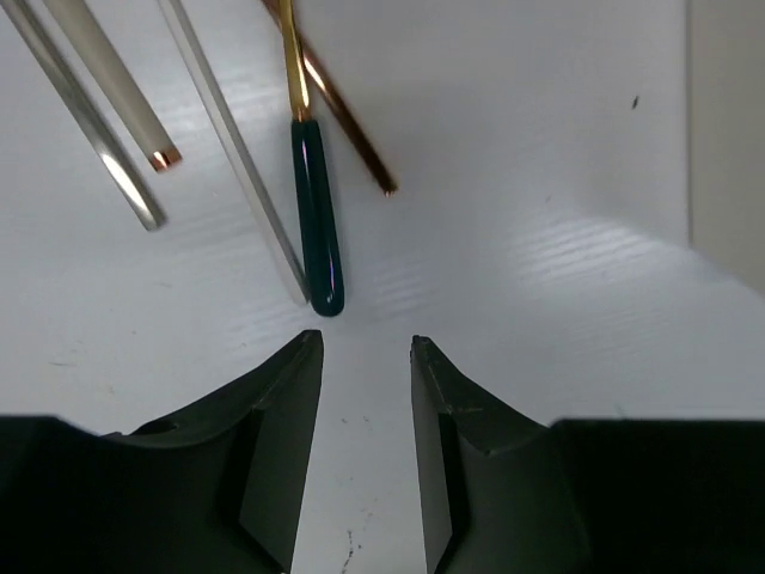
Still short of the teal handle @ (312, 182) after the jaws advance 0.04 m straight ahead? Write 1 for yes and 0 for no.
1

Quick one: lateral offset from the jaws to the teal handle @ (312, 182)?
Close to 22 mm to the left.

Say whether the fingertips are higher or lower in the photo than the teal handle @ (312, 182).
The fingertips are lower in the photo.

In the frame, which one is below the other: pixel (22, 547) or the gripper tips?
In the frame, pixel (22, 547) is below the gripper tips.

